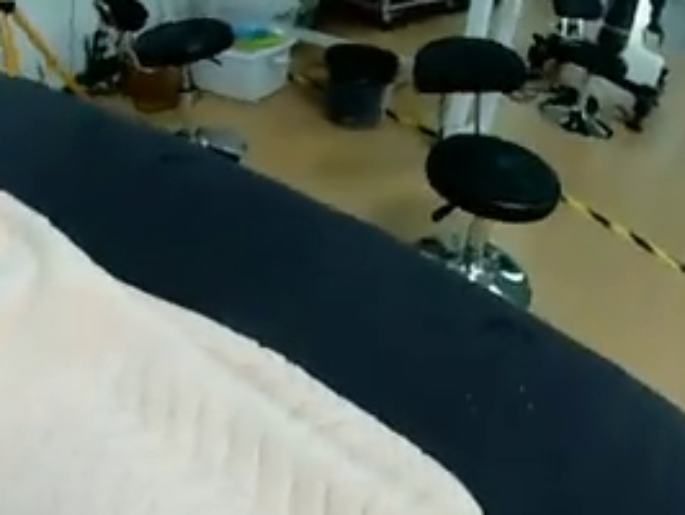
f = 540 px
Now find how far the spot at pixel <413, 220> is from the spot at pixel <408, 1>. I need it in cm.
193.7
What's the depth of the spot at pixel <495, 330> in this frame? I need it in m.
0.301
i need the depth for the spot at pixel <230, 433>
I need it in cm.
24.4
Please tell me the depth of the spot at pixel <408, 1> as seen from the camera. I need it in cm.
290.3
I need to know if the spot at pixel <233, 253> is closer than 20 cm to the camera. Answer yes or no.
no
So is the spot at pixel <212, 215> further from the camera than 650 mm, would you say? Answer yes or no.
no
